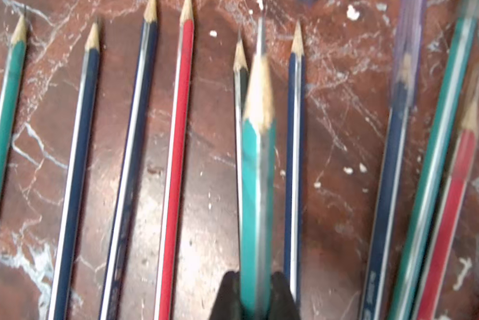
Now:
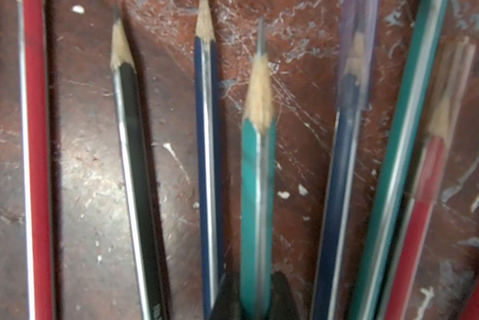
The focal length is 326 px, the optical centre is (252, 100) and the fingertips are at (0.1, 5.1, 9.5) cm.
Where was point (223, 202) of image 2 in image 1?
[303, 172]
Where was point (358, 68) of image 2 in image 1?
[405, 77]
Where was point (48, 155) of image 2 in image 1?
[184, 128]
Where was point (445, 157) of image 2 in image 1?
[475, 147]
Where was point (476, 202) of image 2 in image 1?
out of view
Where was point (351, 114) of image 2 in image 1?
[400, 111]
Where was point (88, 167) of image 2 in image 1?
[209, 139]
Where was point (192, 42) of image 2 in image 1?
[288, 57]
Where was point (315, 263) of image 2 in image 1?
[371, 227]
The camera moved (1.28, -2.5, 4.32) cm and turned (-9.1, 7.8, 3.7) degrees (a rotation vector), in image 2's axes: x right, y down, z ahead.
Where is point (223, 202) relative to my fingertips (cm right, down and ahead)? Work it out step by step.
In image 1: (303, 172)
Lens distortion: small
Corrected for the turn = (303, 172) rotated by (9.1, -7.8, -3.7) degrees = (260, 117)
Shift in y = 117 - 202 = -85 px
Pixels from centre = 117 - 100 = 17 px
Depth = (focal length * move down - pixels from centre * move ahead) / shift = (326 * (-2.5) - 17 * 4.32) / (-85) = (-815 - 73.44) / (-85) = -888.44 / (-85) = 10.5 cm
Right of the camera: about -0.9 cm
Down from the camera: about 3.0 cm
Offset = (right, down, depth) - fingertips = (-0.9, 3.0, 10.5) - (0.1, 5.1, 9.5) = (-1.0, -2.1, 1.0) cm
Would closing now pinch that exact spot? no
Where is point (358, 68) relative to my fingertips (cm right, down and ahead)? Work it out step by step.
In image 1: (405, 77)
Lens distortion: small
Corrected for the turn = (405, 77) rotated by (9.1, -7.8, -3.7) degrees = (354, 18)
Shift in y = 18 - 68 = -50 px
Pixels from centre = 18 - 100 = -82 px
Depth = (focal length * move down - pixels from centre * move ahead) / shift = (326 * (-2.5) - (-82) * 4.32) / (-50) = (-815 - (-354.24)) / (-50) = -460.76 / (-50) = 9.2 cm
Right of the camera = (x - centre x) * depth / focal length = (358 - 252) * 9.2 / 326 = 3.0 cm
Down from the camera = (y - centre y) * depth / focal length = (68 - 100) * 9.2 / 326 = -0.9 cm
Offset = (right, down, depth) - fingertips = (3.0, -0.9, 9.2) - (0.1, 5.1, 9.5) = (2.9, -6.0, -0.3) cm
Would closing now pinch that exact spot? no
